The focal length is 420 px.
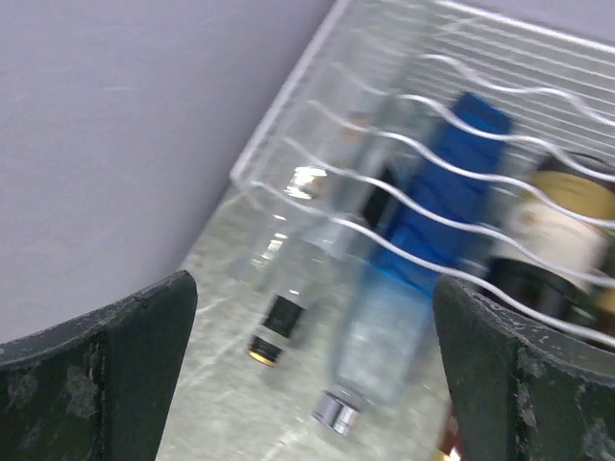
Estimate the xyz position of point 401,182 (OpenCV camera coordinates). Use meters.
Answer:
(0.081, -0.041, 0.353)

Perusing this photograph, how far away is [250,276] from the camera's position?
1.425ft

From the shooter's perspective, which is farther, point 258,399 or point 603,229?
point 258,399

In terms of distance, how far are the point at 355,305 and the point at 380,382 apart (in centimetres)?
7.4

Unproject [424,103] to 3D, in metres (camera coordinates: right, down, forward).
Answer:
(0.099, -0.107, 0.345)

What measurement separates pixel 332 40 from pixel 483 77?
0.131 m

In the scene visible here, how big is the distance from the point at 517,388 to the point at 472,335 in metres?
0.026

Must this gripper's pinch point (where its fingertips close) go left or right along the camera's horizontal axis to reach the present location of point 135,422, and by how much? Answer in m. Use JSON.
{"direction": "left", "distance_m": 0.046}

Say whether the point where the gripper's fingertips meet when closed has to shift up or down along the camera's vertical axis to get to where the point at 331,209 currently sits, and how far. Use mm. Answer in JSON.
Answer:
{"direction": "up", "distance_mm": 35}

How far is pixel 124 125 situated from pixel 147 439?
0.289 meters

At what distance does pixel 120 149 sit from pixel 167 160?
0.188ft

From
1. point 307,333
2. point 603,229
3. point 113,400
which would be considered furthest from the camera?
point 307,333

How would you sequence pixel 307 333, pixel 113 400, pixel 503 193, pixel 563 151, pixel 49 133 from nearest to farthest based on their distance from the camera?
1. pixel 113 400
2. pixel 49 133
3. pixel 563 151
4. pixel 503 193
5. pixel 307 333

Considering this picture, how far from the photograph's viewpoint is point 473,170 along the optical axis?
0.356 meters

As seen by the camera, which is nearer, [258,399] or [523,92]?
[523,92]

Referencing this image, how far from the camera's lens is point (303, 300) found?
0.362m

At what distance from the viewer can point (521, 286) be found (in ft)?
1.015

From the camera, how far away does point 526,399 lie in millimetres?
76

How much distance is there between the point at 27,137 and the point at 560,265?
0.388 m

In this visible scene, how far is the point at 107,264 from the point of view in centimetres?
38.6

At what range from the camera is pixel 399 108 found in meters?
0.348

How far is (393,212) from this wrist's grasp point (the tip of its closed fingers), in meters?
0.219

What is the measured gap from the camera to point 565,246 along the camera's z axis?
30.6 cm

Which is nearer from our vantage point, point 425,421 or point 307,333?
point 425,421

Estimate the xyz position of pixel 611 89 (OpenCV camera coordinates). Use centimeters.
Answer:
(22.8, -10.6, 29.6)

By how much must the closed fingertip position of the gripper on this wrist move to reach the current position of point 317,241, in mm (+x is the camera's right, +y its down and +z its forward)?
(7, -9, 198)

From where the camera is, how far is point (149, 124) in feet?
1.195
